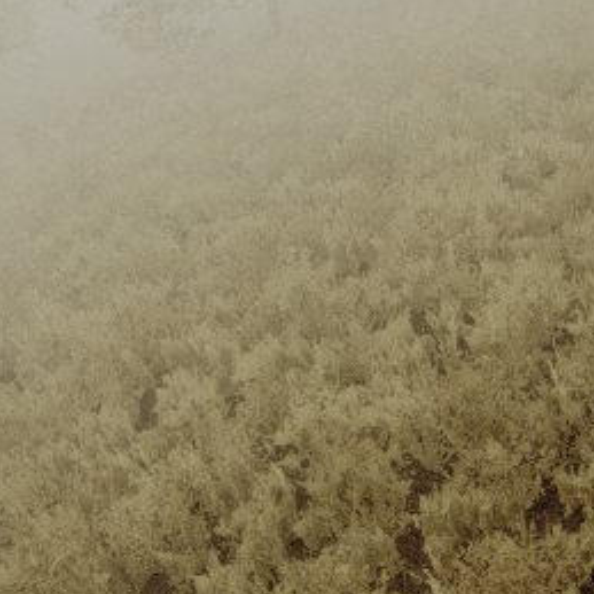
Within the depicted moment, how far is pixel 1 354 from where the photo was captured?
25.8 feet

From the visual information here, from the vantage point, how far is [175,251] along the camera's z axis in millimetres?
8482

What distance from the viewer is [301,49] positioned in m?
16.1

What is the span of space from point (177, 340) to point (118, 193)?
4.44m

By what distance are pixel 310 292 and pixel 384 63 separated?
26.7ft

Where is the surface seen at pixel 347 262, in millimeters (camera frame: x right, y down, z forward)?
(527, -368, 7318)

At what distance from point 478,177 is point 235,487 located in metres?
3.90

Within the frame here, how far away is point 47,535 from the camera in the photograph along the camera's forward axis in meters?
4.40

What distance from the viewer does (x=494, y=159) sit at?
7241mm

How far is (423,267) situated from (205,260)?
271cm

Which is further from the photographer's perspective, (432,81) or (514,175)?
(432,81)

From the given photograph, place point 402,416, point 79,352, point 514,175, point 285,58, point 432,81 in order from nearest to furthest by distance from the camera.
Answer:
1. point 402,416
2. point 79,352
3. point 514,175
4. point 432,81
5. point 285,58

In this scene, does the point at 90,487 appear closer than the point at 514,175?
Yes

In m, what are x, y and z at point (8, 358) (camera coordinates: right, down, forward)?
(-2.60, 0.47, 7.89)

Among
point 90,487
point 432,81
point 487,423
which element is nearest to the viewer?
point 487,423

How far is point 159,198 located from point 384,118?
10.3 ft

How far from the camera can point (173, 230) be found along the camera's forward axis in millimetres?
9479

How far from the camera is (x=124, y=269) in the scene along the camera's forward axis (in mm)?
8293

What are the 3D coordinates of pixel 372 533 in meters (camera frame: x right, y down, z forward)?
(0.45, 1.24, 4.28)

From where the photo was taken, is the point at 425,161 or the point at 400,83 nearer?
the point at 425,161

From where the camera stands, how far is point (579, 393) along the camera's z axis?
4.54 meters

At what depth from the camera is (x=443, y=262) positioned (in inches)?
253

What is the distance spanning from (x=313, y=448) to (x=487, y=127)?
446 cm
